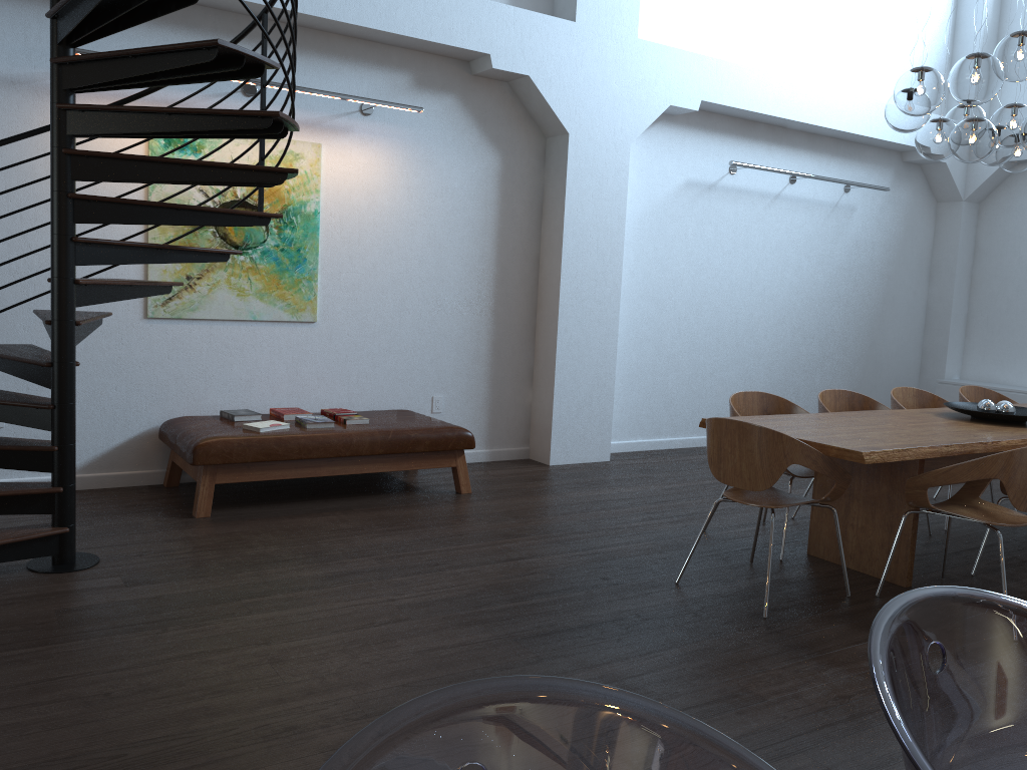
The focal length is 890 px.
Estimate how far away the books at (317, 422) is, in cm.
555.4
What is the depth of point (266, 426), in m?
5.33
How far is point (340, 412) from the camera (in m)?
5.98
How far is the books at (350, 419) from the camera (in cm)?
574.5
